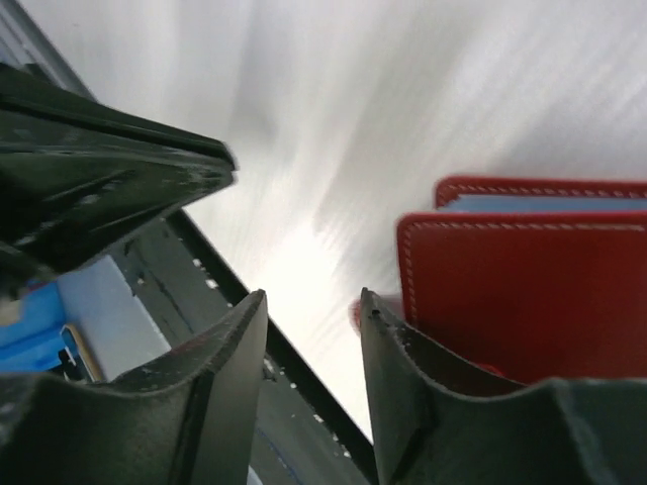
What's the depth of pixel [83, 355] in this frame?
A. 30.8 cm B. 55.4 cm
B.
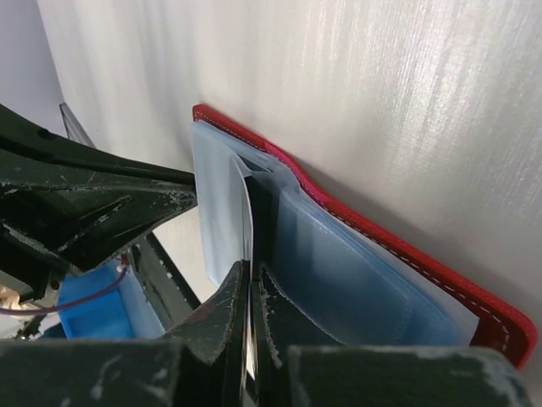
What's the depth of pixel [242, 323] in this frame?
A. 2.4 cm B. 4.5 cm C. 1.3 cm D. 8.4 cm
D.
